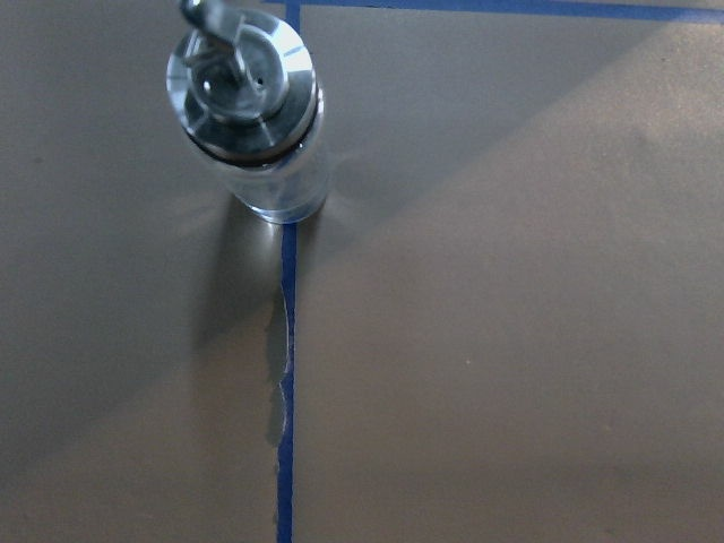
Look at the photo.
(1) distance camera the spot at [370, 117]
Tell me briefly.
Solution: Its depth is about 35.3 centimetres.
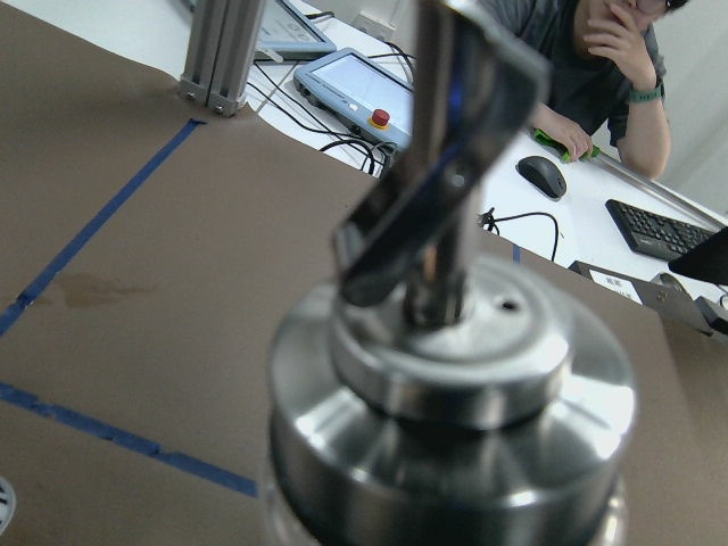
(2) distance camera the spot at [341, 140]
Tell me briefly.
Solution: Its depth is about 83.4 centimetres.
